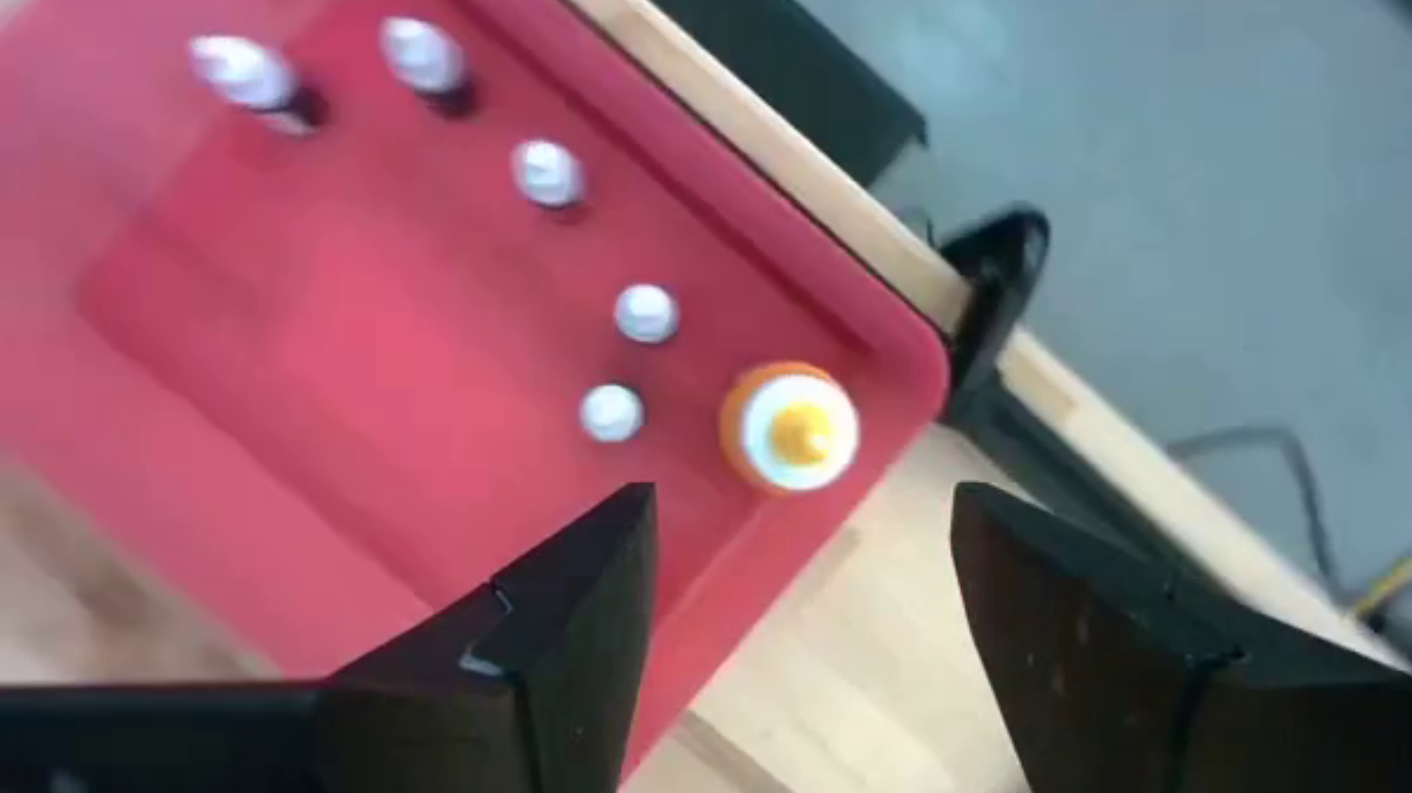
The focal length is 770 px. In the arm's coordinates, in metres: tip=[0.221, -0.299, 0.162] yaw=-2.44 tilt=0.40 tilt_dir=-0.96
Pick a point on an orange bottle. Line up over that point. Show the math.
Orange bottle: pixel (789, 429)
Where the gripper would land: (781, 485)
Error right in the picture ≈ 0.002 m
Error up in the picture ≈ 0.013 m
Picture right, in the arm's axes = (cos(yaw), sin(yaw)) = (cos(-2.44), sin(-2.44)) = (-0.764, -0.645)
Picture up, in the arm's axes = (-sin(yaw), cos(yaw)) = (0.645, -0.764)
Move = error right × picture right + error up × picture up = 0.002 × (-0.764, -0.645) + 0.013 × (0.645, -0.764) = (0.007, -0.011) m
Goal = tip + move = (0.221, -0.299) + (0.007, -0.011) = (0.228, -0.310) m
Distance to move = √(0.007² + (-0.011)²) = 0.013 m
Lined up before moving (within 0.02 m)? 0.013 < 0.02, so yes
